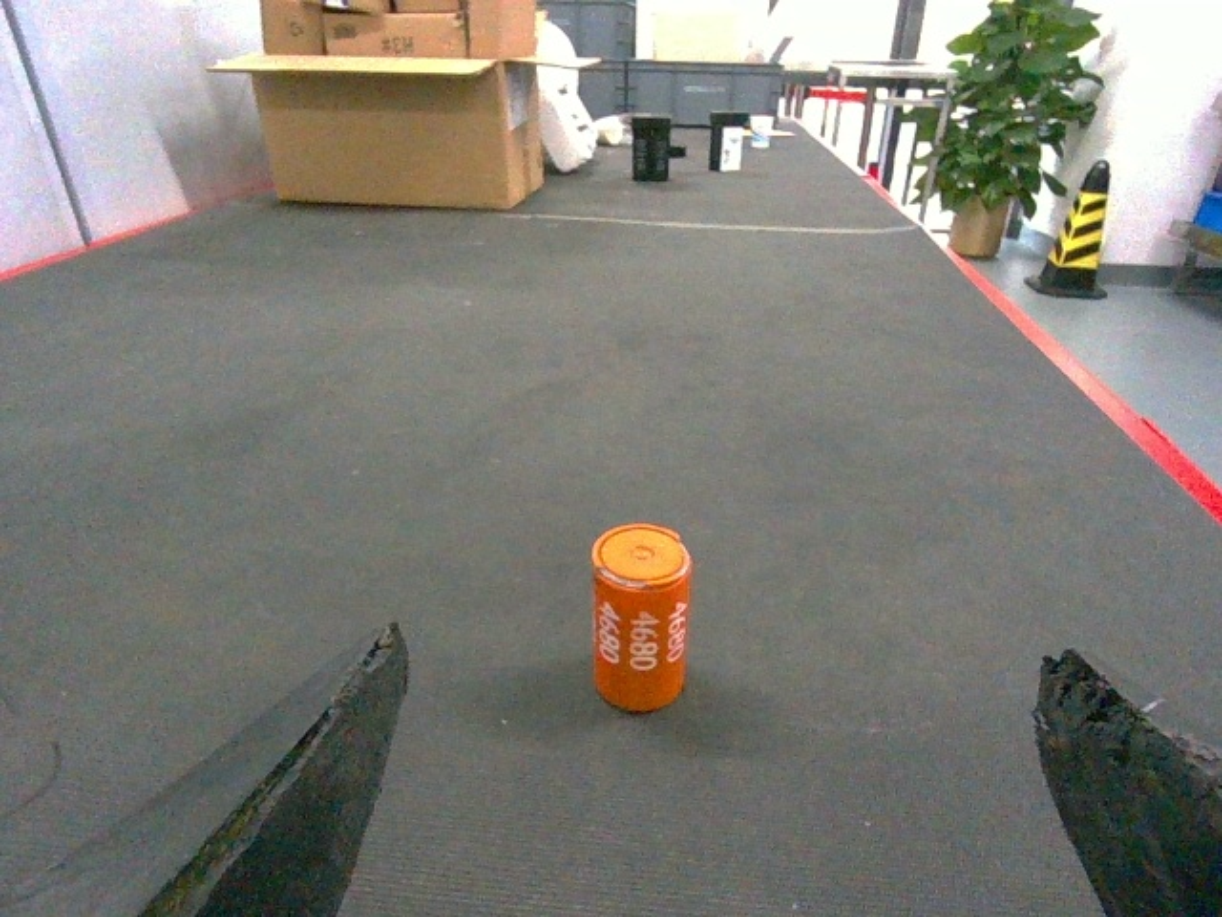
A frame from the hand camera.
[request] How long is the orange cap at x=638, y=618 from one end to the other?
[A] 16.8 centimetres
[B] 9.0 centimetres
[reply] B
[request] From this photo, how wide is the orange cap at x=638, y=618?
[A] 1.7 centimetres
[B] 2.7 centimetres
[C] 4.3 centimetres
[D] 6.8 centimetres
[reply] C
